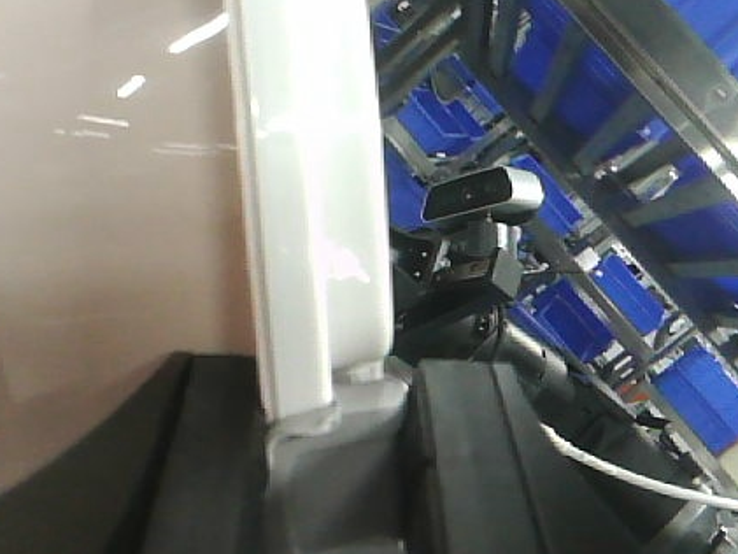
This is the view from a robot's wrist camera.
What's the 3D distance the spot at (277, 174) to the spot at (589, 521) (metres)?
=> 0.045 metres
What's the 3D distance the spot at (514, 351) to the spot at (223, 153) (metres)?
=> 0.461 metres
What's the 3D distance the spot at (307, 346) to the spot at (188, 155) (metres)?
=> 0.031 metres
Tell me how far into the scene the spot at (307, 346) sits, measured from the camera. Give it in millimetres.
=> 93 millimetres
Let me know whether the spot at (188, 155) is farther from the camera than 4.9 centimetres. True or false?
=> true
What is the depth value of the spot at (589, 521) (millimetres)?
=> 84 millimetres
